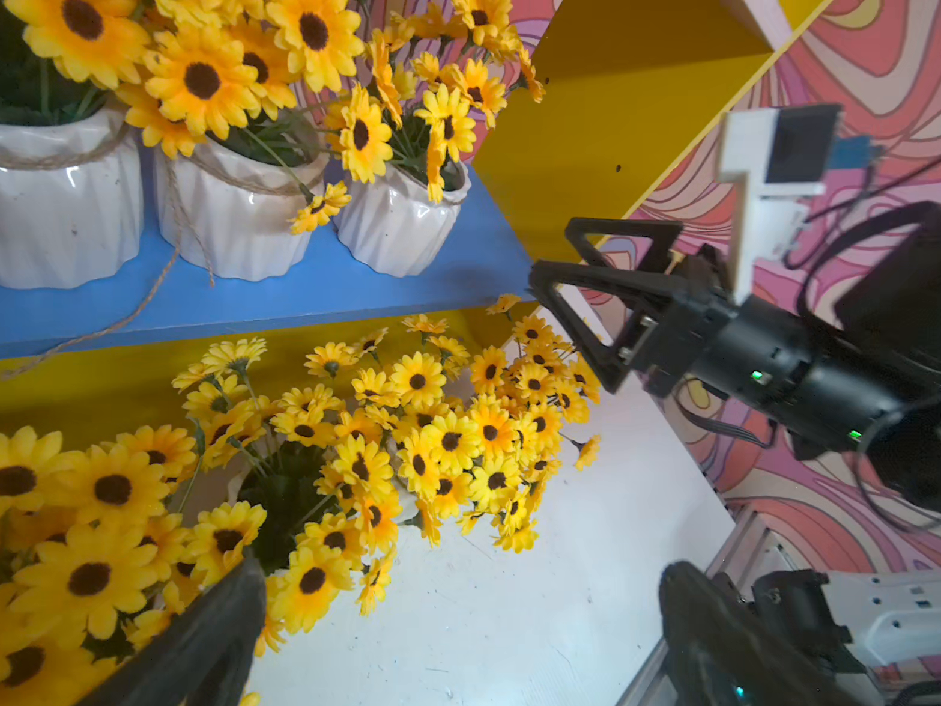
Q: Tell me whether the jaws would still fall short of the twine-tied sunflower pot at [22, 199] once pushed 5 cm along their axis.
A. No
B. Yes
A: B
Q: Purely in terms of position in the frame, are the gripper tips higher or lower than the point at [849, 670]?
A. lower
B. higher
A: B
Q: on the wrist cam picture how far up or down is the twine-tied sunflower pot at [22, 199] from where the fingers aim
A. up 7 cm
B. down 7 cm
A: A
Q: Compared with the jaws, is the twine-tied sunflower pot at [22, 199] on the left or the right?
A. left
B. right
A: A
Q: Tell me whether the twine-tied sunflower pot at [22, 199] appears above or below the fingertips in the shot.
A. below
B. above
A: B
